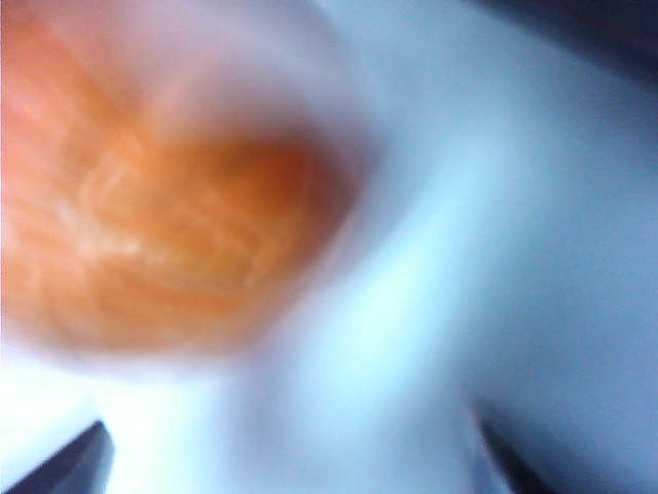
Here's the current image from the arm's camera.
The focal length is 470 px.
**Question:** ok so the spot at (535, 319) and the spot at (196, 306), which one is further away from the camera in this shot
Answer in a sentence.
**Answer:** The spot at (196, 306) sits farther back.

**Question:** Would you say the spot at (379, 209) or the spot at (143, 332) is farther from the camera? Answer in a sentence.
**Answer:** The more distant is the spot at (143, 332).

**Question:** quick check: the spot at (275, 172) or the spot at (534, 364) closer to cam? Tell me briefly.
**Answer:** Going with the spot at (534, 364).

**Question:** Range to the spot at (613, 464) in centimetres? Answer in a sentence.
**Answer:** Its depth is about 8.6 cm.

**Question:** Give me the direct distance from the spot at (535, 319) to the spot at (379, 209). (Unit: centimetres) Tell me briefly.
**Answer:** ~4.5 cm

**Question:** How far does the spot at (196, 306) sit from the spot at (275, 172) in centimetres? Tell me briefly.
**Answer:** approx 4.7 cm

